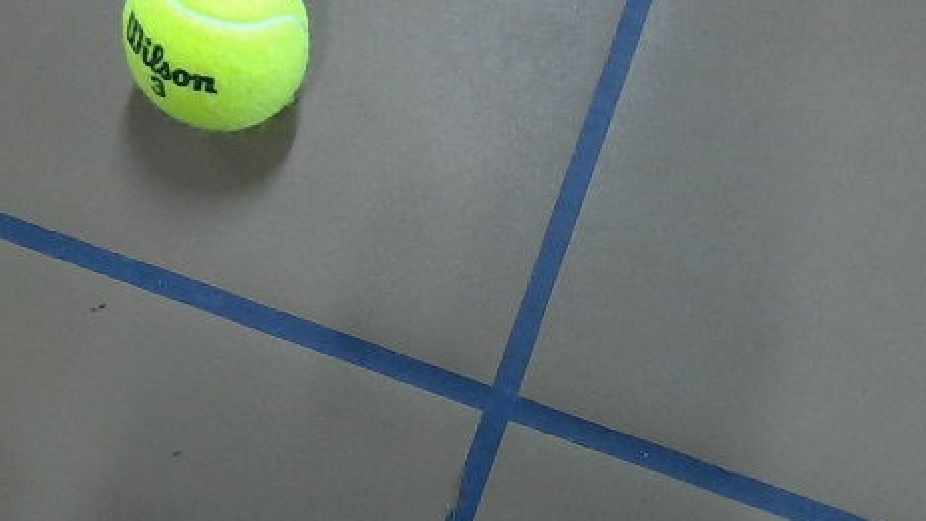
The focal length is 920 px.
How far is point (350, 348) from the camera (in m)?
0.357
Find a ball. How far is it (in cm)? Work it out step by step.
Pixel: (215, 14)
Edges: (124, 34), (307, 34)
Apparent span = 307 - 124 = 183 px
Real span ≈ 6.4 cm
Distance from the camera = focal length · real span / apparent span = 920 · 6.4 / 183 = 32.2 cm
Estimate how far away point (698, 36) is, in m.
0.381
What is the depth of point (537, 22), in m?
0.381
